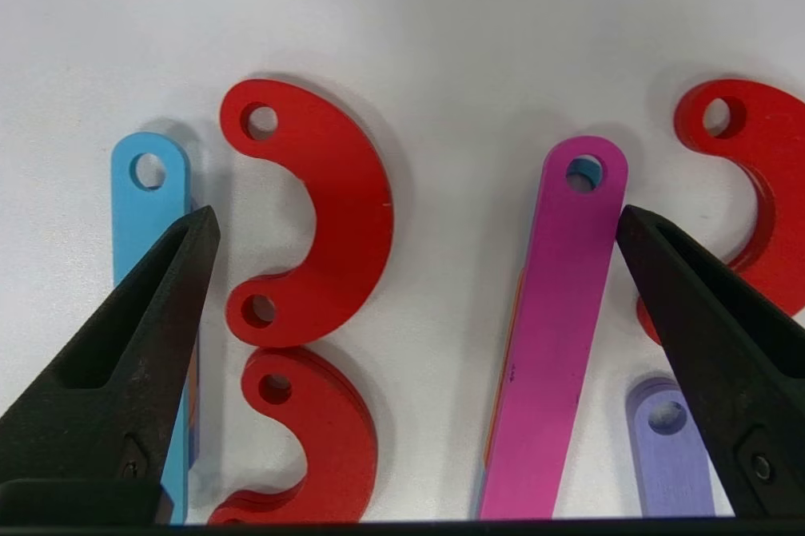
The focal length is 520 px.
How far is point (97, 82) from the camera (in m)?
0.140
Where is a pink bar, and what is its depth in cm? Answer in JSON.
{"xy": [555, 320], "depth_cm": 13.4}
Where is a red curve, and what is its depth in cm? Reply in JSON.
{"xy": [324, 216], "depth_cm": 13.4}
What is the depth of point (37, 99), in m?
0.142
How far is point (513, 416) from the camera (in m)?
0.140
